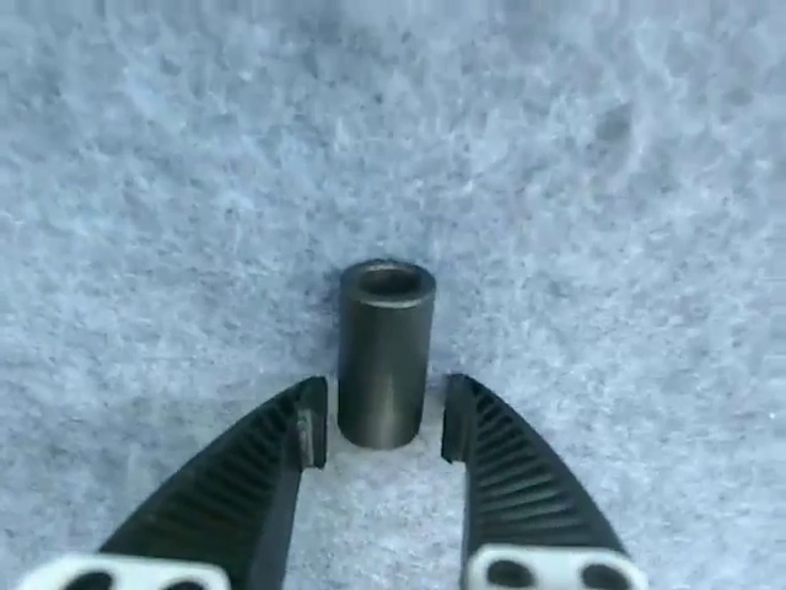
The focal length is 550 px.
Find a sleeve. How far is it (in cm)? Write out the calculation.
Pixel: (386, 350)
Edges: (380, 449), (389, 260)
Apparent size = √((389 - 380)² + (449 - 260)²) = 189 px
Actual size ≈ 3.9 cm
Depth = focal length × actual size / apparent size = 550 × 3.9 / 189 = 11.3 cm
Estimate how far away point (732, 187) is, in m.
0.10
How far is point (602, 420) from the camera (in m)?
0.13
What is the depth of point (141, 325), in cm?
11.8
